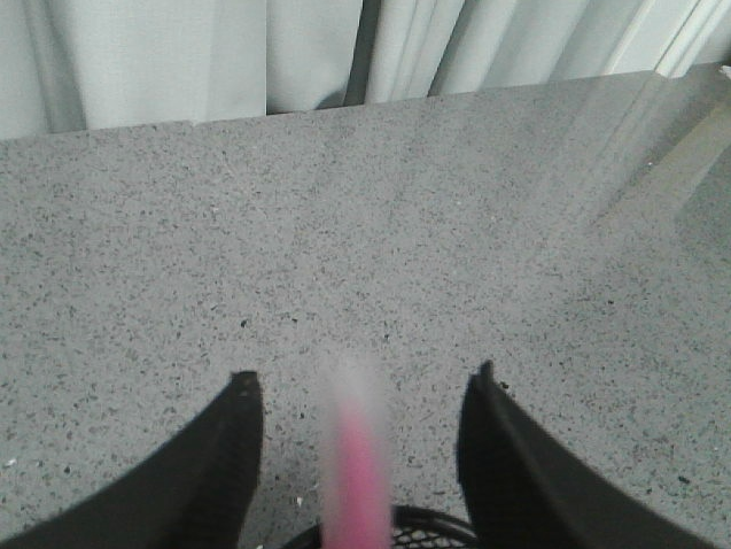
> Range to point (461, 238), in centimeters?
It's 39.0 cm away.
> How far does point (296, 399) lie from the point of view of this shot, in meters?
About 0.269 m from the camera.
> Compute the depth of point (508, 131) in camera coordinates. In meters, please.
Looks like 0.522 m.
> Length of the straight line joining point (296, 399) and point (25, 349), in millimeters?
That's roughly 120 mm.
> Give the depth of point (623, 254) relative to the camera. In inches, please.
Depth: 16.8 in.
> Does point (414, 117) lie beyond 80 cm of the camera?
no
